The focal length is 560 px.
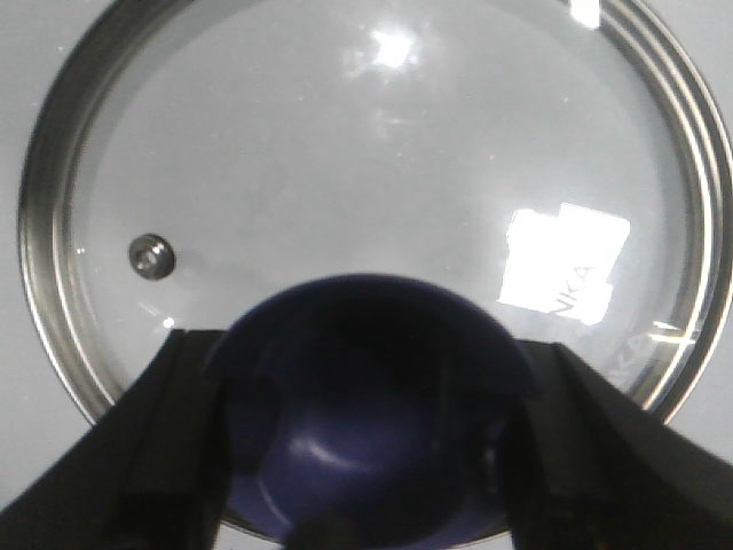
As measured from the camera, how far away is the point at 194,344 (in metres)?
0.10

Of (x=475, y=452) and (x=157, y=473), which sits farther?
(x=475, y=452)

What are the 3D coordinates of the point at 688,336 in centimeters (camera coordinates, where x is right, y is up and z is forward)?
(8.5, -2.3, 15.0)

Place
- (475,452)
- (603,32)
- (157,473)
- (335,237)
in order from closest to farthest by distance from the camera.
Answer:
1. (157,473)
2. (475,452)
3. (603,32)
4. (335,237)

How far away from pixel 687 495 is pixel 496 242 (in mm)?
84

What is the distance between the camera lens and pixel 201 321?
155mm

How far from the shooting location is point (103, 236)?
14.6cm

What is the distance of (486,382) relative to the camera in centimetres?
9.4

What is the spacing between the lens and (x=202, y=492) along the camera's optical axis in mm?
77

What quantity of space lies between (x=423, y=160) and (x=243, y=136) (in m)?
0.04

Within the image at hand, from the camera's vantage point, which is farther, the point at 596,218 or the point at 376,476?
the point at 596,218

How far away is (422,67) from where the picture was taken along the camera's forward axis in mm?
129

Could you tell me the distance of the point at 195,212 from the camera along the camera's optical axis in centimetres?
14.3

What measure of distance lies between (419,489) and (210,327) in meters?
0.08

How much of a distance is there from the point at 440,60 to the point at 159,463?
0.10 metres

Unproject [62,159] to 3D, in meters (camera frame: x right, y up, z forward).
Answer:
(-0.073, 0.022, 0.136)

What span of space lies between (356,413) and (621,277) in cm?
8.6

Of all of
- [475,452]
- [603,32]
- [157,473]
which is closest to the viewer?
[157,473]

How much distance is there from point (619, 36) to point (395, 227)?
66 millimetres

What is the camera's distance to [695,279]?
0.472 feet

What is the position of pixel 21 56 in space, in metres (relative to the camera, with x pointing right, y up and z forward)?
(-0.080, 0.044, 0.130)

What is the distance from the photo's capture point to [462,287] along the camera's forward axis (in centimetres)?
15.0

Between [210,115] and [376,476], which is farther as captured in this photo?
[210,115]
